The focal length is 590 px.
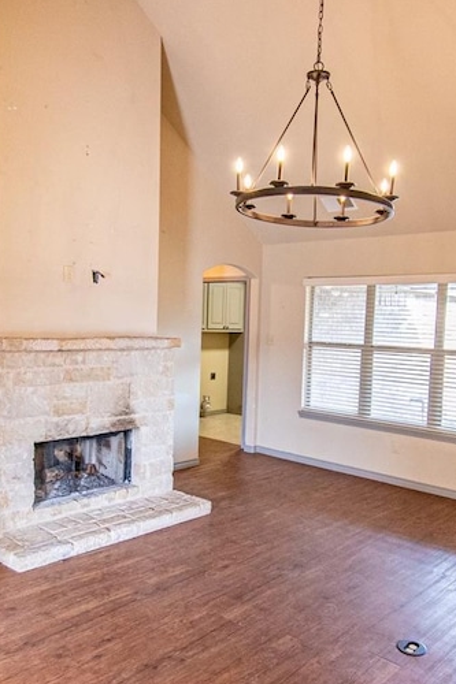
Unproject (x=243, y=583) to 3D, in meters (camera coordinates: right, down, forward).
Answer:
(0.10, 1.50, 3.54)

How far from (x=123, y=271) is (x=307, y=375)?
2749 millimetres

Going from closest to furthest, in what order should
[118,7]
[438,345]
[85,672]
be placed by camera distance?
[85,672], [118,7], [438,345]

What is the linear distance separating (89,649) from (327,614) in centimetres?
128

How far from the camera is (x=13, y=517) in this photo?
4098 mm

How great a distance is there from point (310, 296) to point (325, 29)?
300cm

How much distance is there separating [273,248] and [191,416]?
2.22 metres

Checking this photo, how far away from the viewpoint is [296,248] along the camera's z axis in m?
6.77

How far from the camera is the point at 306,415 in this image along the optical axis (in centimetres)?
668

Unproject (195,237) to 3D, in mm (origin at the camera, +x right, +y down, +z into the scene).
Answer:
(-337, -1077, 6265)

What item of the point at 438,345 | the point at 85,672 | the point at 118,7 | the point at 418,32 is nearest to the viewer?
the point at 85,672

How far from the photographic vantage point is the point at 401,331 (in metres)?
5.90

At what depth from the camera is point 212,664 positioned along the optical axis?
8.80 feet

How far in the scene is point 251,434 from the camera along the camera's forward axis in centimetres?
725

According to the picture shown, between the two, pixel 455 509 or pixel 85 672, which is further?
pixel 455 509

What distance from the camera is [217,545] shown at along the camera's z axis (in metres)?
4.16

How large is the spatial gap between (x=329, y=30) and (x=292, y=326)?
3.29 meters

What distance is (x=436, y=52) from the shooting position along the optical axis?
4.01 m

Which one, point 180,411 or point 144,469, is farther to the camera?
point 180,411

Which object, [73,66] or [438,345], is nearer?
[73,66]

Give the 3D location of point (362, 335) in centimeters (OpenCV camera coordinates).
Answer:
(143, -5, 623)

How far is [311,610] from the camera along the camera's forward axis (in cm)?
322

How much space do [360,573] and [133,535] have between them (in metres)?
1.66
